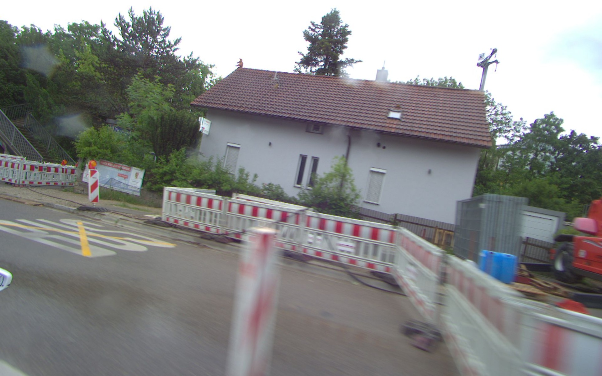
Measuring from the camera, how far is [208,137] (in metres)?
16.2

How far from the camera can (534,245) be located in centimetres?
1113

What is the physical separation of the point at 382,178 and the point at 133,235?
9984 millimetres

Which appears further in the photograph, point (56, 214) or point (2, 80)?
point (2, 80)

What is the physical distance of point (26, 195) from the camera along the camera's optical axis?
11.7 metres

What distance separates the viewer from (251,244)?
308 inches

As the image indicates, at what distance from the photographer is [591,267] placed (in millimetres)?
7804

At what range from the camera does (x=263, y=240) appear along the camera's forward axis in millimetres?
7520

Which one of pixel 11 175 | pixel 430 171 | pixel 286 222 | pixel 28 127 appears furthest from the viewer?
pixel 28 127

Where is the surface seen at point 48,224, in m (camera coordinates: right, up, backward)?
(-6.33, -0.67, -7.71)

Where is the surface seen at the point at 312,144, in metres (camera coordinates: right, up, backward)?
(0.49, 2.36, -14.54)

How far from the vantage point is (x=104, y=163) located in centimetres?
1448

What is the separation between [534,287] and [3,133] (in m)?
26.7

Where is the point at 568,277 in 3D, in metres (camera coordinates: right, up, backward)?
(7.63, -2.23, -8.86)

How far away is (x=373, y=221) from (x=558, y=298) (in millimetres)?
6175

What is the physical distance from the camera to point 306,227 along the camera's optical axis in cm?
713

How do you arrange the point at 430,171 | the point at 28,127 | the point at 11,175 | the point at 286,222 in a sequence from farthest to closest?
the point at 28,127 → the point at 11,175 → the point at 430,171 → the point at 286,222

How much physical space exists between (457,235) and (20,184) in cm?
1860

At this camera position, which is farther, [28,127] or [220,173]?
[28,127]

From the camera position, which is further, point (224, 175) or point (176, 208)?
point (224, 175)

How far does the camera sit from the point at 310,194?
1345 cm

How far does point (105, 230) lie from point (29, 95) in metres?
19.6

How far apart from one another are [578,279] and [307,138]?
10.8 metres
